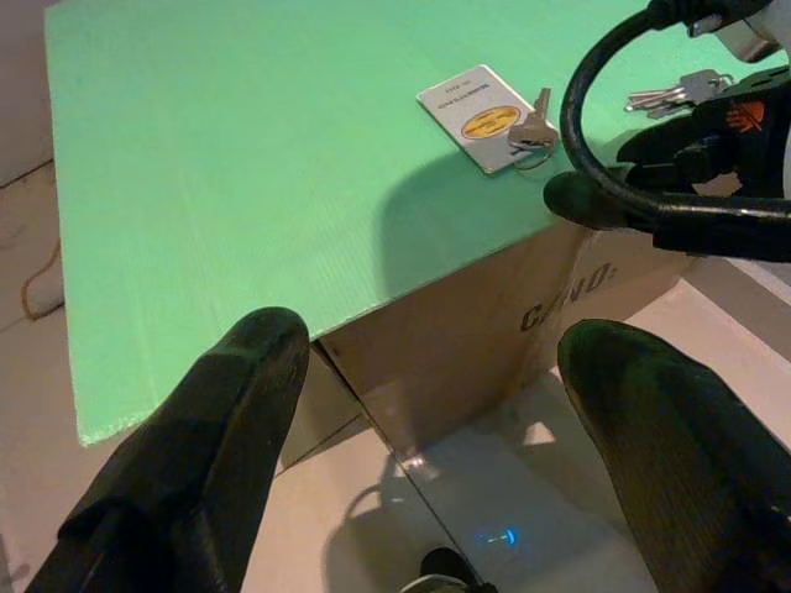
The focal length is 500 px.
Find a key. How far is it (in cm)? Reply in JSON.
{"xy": [701, 85], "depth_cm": 26.0}
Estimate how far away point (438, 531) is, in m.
0.647
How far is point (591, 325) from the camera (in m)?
0.098
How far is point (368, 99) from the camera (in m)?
0.300
